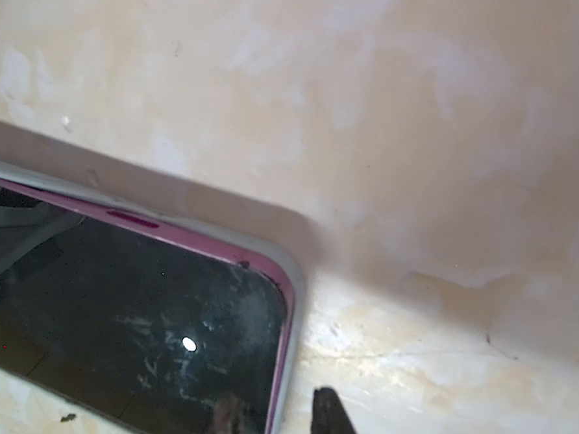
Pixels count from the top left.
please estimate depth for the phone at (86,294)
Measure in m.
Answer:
approximately 0.144m
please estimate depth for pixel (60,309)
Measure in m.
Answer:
approximately 0.149m
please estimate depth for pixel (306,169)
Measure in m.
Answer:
approximately 0.125m
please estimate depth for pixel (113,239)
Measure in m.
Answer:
approximately 0.134m
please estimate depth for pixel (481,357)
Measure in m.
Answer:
approximately 0.126m
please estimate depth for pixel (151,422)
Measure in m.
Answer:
approximately 0.152m
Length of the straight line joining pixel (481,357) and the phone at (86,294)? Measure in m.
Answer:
approximately 0.121m
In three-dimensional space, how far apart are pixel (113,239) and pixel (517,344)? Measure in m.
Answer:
approximately 0.118m
